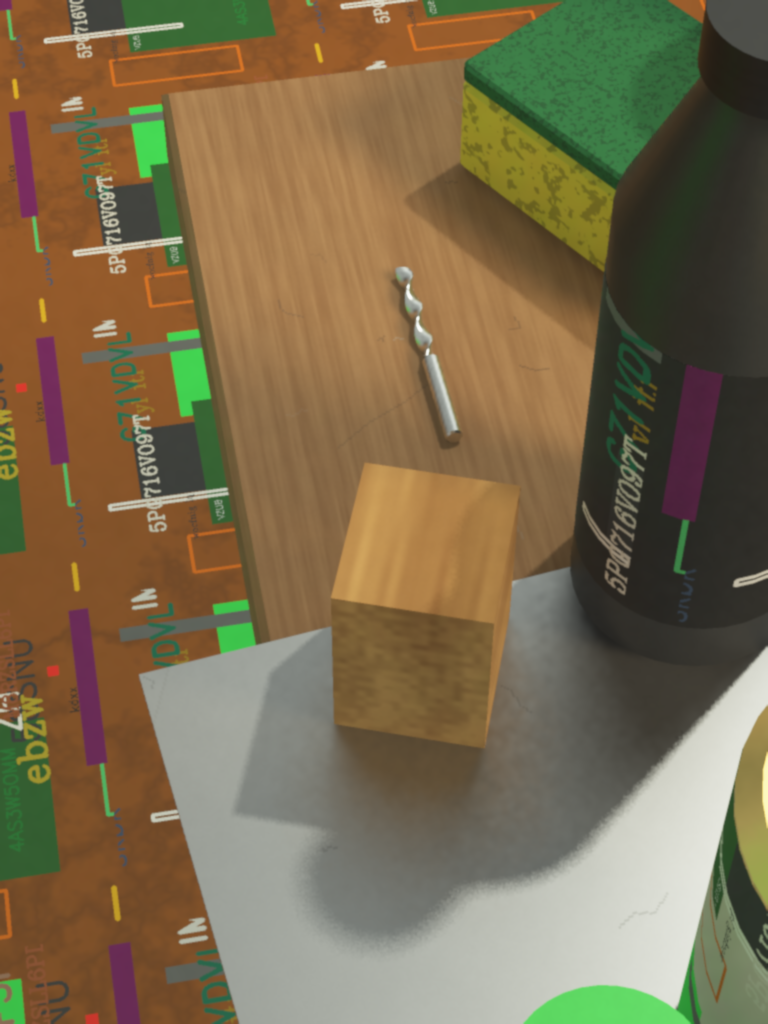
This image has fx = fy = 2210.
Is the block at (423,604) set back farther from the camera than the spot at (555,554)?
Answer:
No.
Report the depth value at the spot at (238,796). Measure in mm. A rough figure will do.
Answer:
483
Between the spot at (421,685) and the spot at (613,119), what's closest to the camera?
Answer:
spot at (421,685)
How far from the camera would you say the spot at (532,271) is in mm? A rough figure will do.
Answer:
584
